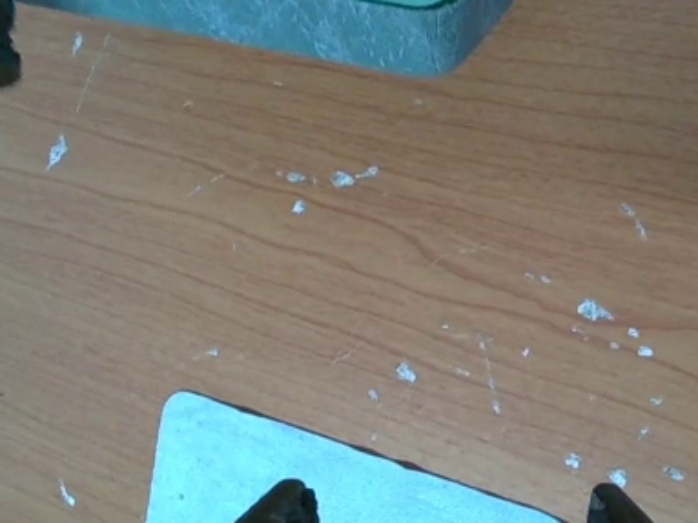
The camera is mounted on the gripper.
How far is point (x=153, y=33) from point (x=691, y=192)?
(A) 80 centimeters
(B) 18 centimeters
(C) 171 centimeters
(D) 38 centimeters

B

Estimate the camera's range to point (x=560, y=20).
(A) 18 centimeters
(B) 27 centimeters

A

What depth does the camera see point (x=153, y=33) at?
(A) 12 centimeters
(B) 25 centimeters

B

